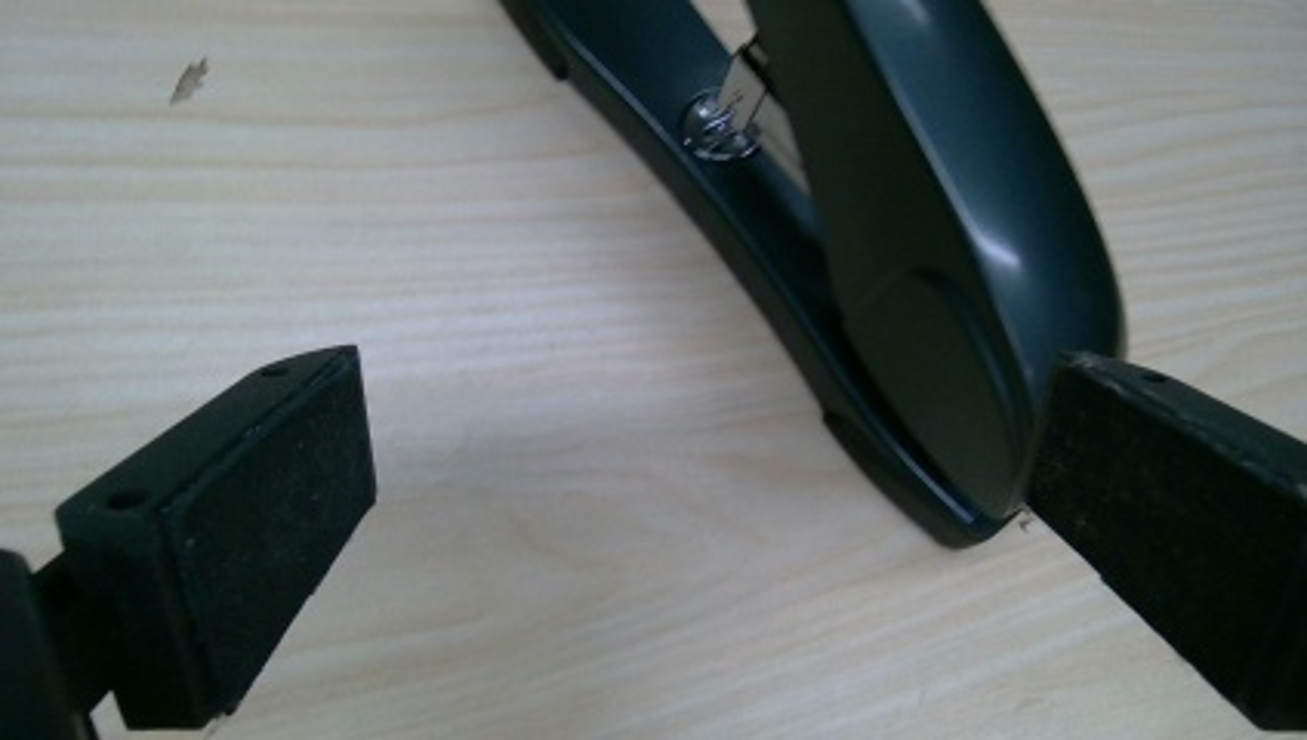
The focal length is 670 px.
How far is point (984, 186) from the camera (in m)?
0.129
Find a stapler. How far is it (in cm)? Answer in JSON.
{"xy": [852, 146], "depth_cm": 14.2}
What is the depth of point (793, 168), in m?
0.173
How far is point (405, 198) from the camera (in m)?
0.183
